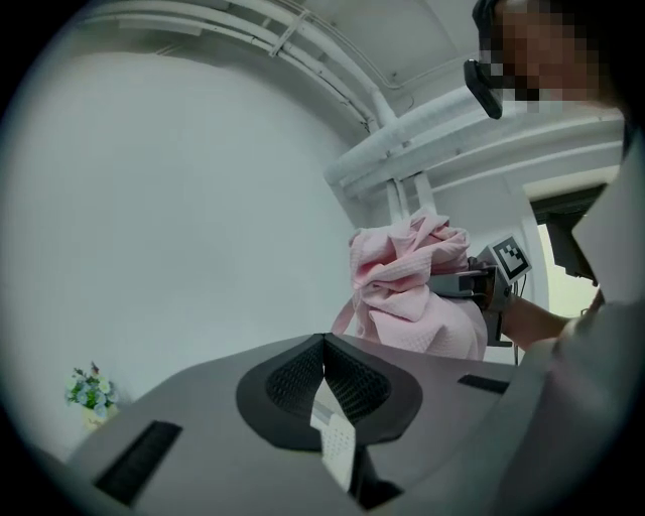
The 3D distance between point [209, 216] and point [426, 158] comes to 1.13 metres.
In the comparison between point [257, 285] and point [304, 182], the closer to the camera is point [257, 285].
Point [426, 158] has a depth from the camera of 0.68 metres.
Relative to the camera, point [323, 122] sits at a depth of 1.11 metres.
The actual distance between point [257, 285] and point [323, 122] is close to 1.48 metres.
Seen from the camera, point [209, 216] lies at a depth of 0.49 metres.
The estimated depth of point [329, 316] from the camera is 0.81 metres.
